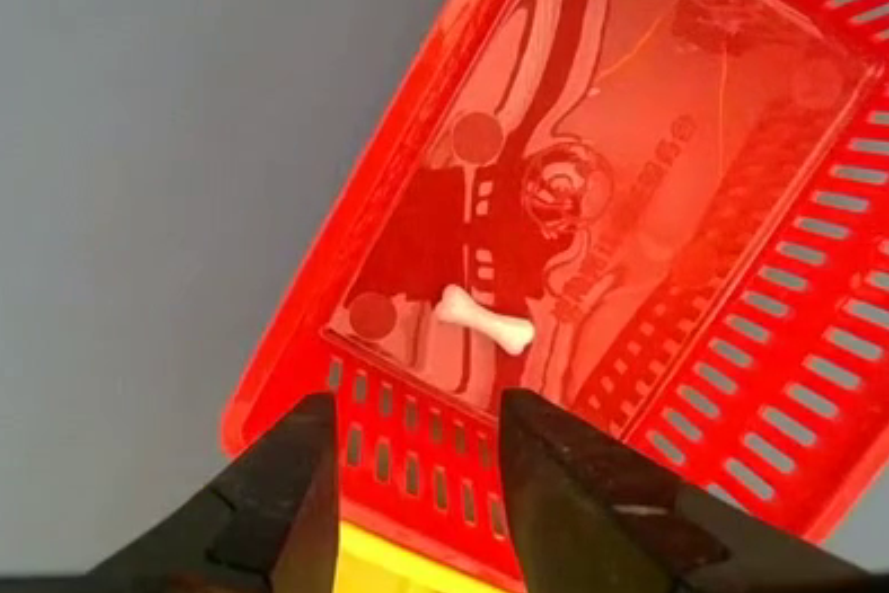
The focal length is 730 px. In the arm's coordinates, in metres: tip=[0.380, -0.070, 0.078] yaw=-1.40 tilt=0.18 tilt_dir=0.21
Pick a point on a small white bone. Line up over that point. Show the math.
Small white bone: at (461, 312)
Spot straight below the gripper: (388, 332)
Error right in the picture ≈ 0.017 m
Error up in the picture ≈ 0.005 m
Picture right, in the arm's axes = (cos(yaw), sin(yaw)) = (cos(-1.40), sin(-1.40)) = (0.170, -0.985)
Picture up, in the arm's axes = (-sin(yaw), cos(yaw)) = (0.985, 0.170)
Move = error right × picture right + error up × picture up = 0.017 × (0.170, -0.985) + 0.005 × (0.985, 0.170) = (0.008, -0.016) m
Goal = tip + move = (0.380, -0.070) + (0.008, -0.016) = (0.388, -0.086) m
Distance to move = √(0.008² + (-0.016)²) = 0.018 m
Already lined up (within 0.02 m)? 0.018 < 0.02, so yes
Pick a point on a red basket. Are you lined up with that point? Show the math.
Red basket: at (716, 154)
Spot straight below the gripper: (388, 332)
Error right in the picture ≈ 0.079 m
Error up in the picture ≈ 0.044 m
Picture right, in the arm's axes = (cos(yaw), sin(yaw)) = (cos(-1.40), sin(-1.40)) = (0.170, -0.985)
Picture up, in the arm's axes = (-sin(yaw), cos(yaw)) = (0.985, 0.170)
Move = error right × picture right + error up × picture up = 0.079 × (0.170, -0.985) + 0.044 × (0.985, 0.170) = (0.057, -0.070) m
Goal = tip + move = (0.380, -0.070) + (0.057, -0.070) = (0.437, -0.140) m
Distance to move = √(0.057² + (-0.070)²) = 0.090 m
Lined up (within 0.02 m)? 0.090 ≥ 0.02, so no
